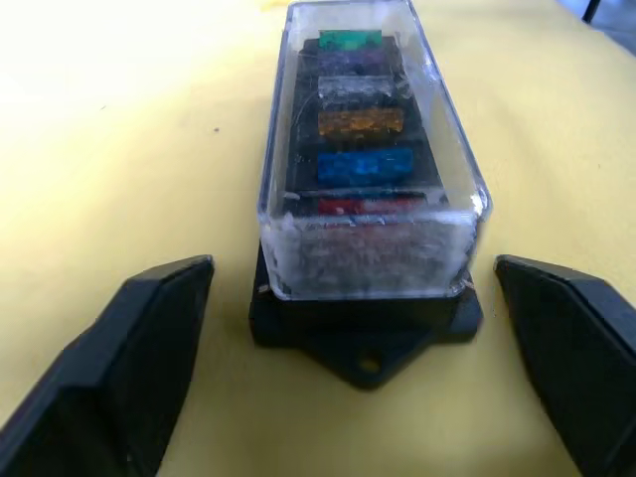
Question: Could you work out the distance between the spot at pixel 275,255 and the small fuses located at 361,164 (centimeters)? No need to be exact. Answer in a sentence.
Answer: From the spot at pixel 275,255 to the small fuses located at 361,164 it is 3cm.

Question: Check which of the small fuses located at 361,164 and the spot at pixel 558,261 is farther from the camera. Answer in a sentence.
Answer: In this photo, of the small fuses located at 361,164 and the spot at pixel 558,261, the more distant one is the spot at pixel 558,261.

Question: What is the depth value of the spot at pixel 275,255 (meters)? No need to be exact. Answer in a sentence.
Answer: Measured from the camera, the spot at pixel 275,255 is 0.07m away.

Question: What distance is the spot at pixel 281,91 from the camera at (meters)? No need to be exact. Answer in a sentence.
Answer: Seen from the camera, the spot at pixel 281,91 lies at a depth of 0.11m.

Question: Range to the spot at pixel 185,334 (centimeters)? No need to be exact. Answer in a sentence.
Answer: The range from the camera to the spot at pixel 185,334 is 8cm.

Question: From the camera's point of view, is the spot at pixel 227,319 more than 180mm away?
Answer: no

